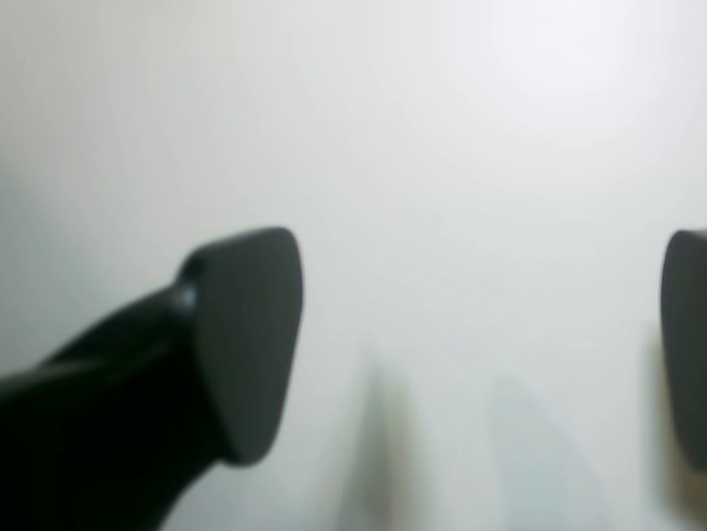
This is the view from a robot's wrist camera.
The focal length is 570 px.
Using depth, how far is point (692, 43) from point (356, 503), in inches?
approximately 6.9 in
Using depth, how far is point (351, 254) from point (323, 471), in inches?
approximately 2.9 in
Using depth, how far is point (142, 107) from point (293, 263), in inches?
approximately 6.1 in
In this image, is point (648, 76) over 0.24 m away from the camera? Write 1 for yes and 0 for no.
0
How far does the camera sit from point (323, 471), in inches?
approximately 7.7 in
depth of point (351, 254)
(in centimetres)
approximately 19.1 cm
